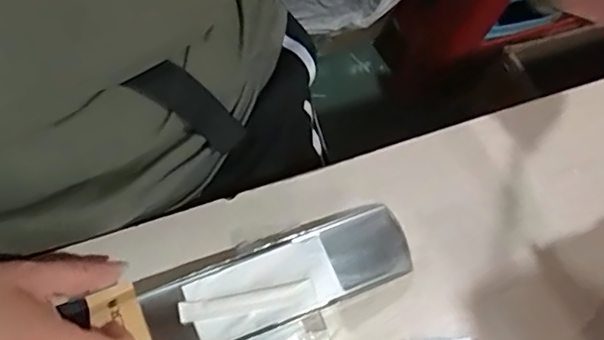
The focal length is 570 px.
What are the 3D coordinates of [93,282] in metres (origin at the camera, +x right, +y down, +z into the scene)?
(-0.128, 0.069, 0.342)

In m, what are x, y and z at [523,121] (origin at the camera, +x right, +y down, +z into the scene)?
(0.172, -0.037, 0.448)

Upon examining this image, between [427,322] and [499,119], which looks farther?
[499,119]

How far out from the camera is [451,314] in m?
0.409

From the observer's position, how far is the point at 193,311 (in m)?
0.364

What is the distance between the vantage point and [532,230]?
1.414 feet

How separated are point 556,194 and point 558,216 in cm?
1.7

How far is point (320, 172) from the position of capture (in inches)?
16.95

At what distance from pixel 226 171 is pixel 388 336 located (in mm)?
175

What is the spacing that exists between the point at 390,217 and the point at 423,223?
0.025 m

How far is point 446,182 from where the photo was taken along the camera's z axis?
1.422ft

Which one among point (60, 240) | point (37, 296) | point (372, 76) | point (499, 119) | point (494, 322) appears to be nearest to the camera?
point (37, 296)

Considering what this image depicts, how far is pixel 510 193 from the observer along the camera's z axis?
438 mm

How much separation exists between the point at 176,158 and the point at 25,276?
121mm

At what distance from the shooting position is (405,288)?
1.355 ft

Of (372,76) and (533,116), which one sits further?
(372,76)

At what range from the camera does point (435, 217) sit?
42.8 cm

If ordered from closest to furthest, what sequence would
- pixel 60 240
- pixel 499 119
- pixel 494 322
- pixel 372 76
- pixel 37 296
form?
pixel 37 296 < pixel 60 240 < pixel 494 322 < pixel 499 119 < pixel 372 76

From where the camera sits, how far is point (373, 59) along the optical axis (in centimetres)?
113.3

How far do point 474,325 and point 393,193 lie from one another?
11.0 centimetres

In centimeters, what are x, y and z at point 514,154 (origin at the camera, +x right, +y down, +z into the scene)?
(16.3, -1.2, 44.4)

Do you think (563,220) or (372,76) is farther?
(372,76)

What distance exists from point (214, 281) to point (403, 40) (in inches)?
33.03
